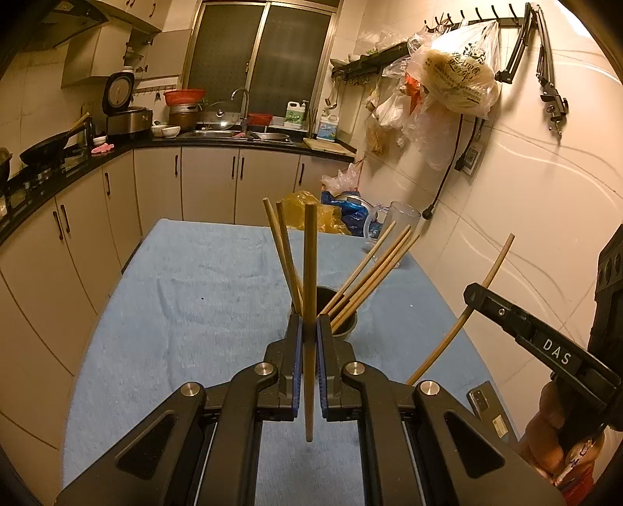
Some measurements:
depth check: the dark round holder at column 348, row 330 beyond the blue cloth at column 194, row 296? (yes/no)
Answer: No
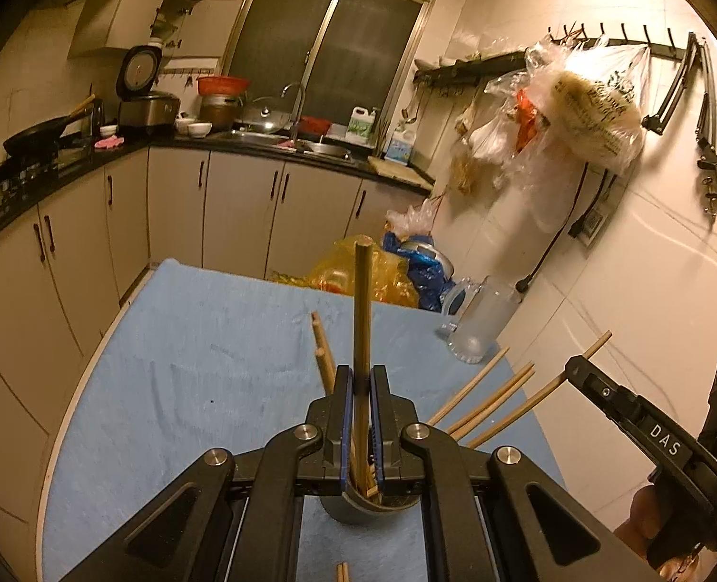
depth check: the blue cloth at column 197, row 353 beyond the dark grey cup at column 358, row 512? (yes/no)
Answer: Yes
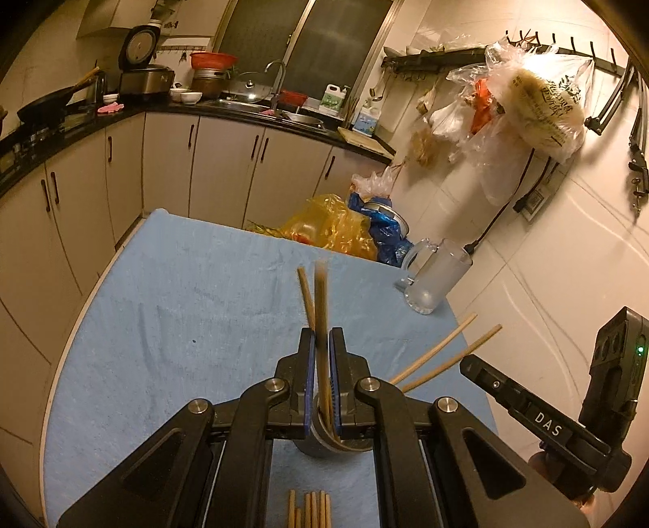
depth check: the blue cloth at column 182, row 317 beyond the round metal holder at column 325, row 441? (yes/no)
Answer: Yes
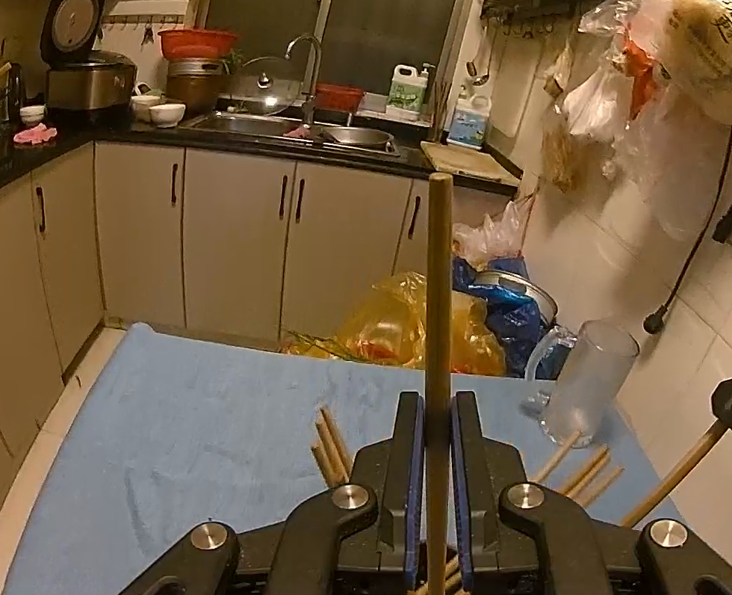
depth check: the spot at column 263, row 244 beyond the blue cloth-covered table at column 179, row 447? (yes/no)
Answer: Yes
